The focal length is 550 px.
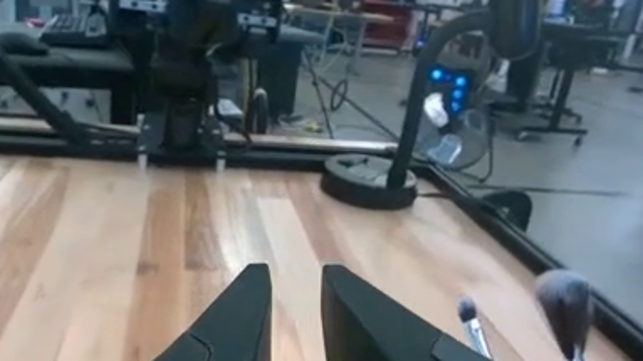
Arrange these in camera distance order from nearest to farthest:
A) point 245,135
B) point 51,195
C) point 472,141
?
point 51,195
point 245,135
point 472,141

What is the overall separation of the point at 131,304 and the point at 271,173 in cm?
36.8

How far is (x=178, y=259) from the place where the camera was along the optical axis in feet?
1.640

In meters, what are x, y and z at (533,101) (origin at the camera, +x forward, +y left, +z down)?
(4.868, -1.747, -0.663)

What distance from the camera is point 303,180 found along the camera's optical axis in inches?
29.56

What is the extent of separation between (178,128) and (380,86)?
4180 millimetres

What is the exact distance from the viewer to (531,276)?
1.924ft

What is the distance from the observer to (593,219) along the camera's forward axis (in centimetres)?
323.3

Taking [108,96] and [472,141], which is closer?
[108,96]

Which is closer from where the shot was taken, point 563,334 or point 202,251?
point 563,334

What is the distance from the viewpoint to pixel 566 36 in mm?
4392

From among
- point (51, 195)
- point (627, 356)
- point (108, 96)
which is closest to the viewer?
point (627, 356)

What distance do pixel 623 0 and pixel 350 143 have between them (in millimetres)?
5030

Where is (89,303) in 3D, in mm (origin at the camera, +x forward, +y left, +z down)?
(410, 185, 98)

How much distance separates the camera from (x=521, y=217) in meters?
0.718

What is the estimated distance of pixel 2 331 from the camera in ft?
1.180

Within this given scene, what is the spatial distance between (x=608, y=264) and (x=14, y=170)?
8.970ft

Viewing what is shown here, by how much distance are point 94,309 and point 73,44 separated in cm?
88.1

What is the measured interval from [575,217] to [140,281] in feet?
10.394

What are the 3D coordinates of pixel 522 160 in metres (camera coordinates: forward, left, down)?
(4.136, -1.418, -0.143)

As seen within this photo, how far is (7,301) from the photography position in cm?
39.3

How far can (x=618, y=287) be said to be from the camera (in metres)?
2.515

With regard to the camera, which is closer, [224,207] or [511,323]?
[511,323]
